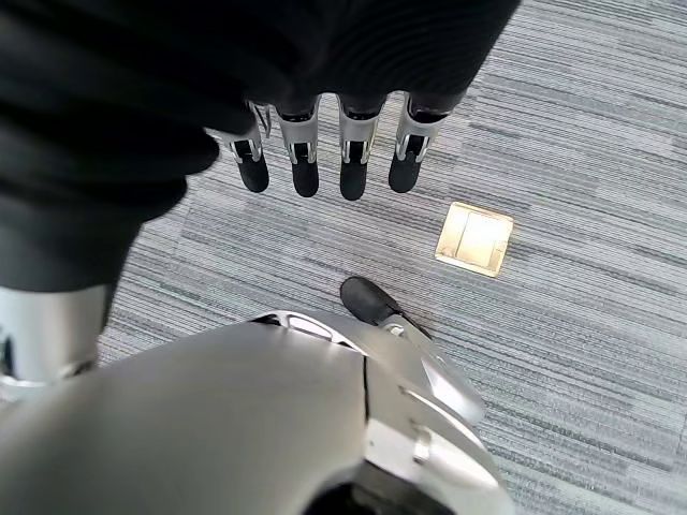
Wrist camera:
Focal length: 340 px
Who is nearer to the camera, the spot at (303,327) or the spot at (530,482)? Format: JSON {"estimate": "spot at (303,327)"}
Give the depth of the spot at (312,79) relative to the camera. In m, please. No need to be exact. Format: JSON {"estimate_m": 0.06}
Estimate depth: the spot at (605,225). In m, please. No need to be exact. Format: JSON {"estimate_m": 0.54}
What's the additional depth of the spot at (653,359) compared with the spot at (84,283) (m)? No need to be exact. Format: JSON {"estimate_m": 0.44}
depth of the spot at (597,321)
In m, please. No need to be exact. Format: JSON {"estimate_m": 0.53}
